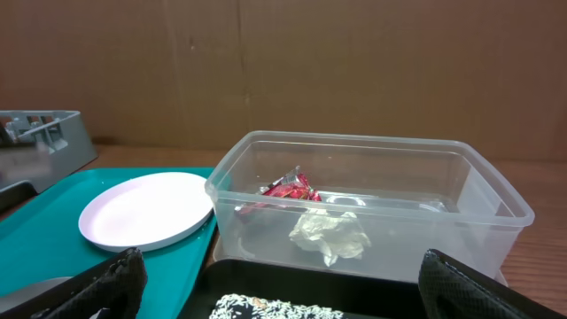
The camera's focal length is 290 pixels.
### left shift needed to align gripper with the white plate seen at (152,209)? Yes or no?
Yes.

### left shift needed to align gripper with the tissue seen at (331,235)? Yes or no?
No.

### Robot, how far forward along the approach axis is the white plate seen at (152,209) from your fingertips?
Approx. 287 millimeters.

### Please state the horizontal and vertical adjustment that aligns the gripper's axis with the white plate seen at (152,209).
195 millimeters to the left, 178 millimeters down.

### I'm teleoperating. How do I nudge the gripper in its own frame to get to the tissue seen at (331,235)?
51 millimeters to the right, 124 millimeters down, 165 millimeters forward.

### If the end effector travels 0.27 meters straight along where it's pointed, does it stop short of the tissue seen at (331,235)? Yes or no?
No.

